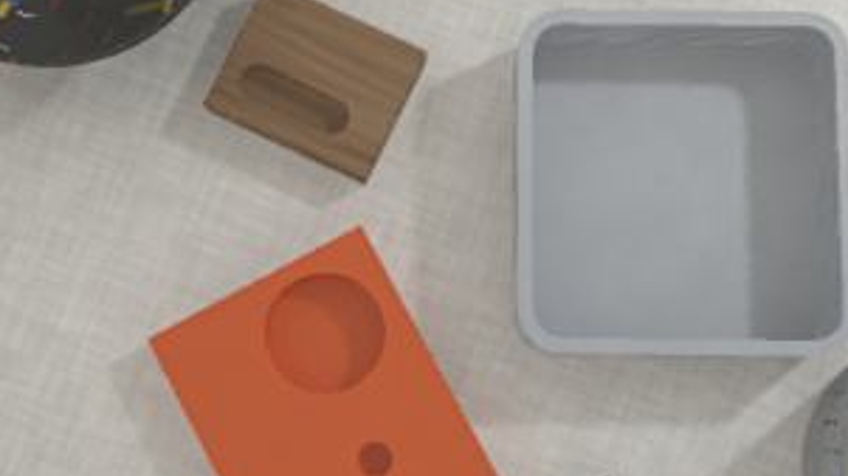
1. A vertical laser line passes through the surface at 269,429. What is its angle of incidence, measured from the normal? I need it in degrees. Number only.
0
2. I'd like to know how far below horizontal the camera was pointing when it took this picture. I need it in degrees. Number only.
80
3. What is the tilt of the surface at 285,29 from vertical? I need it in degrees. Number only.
90
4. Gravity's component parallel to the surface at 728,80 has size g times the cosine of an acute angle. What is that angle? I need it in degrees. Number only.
90
